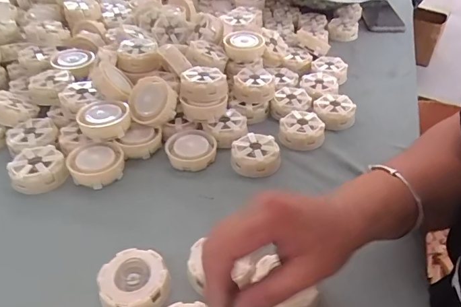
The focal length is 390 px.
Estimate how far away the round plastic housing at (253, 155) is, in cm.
50.6
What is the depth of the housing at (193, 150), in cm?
51.5
